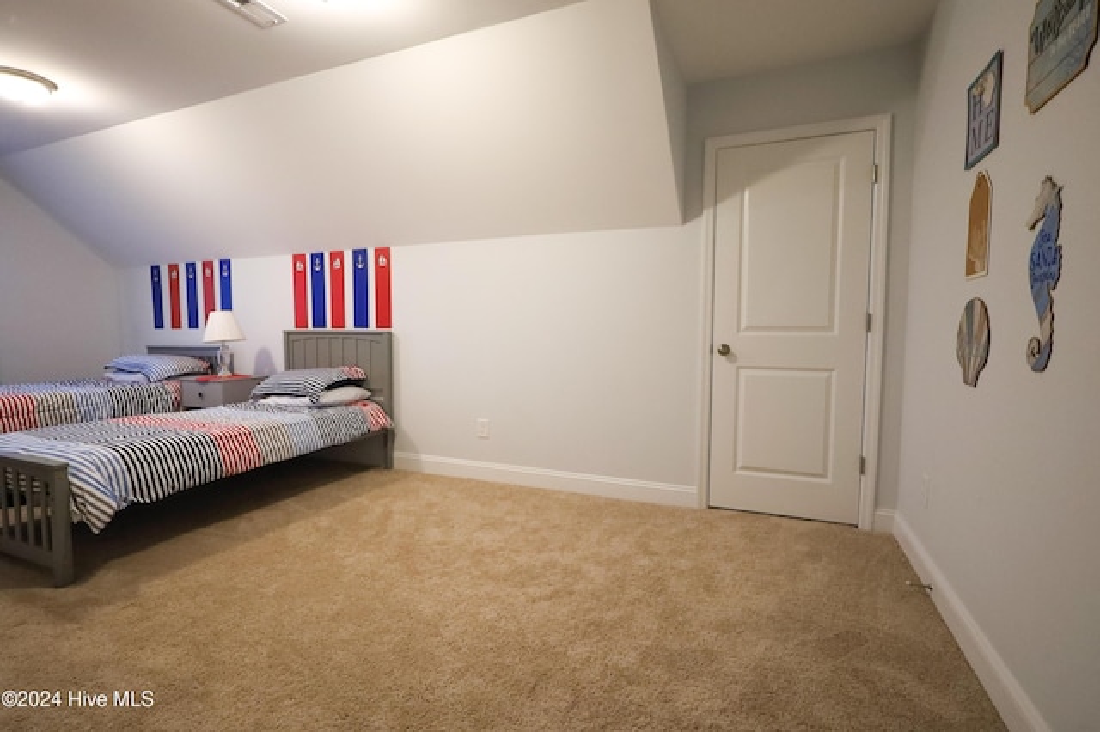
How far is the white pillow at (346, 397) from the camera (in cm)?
328.7
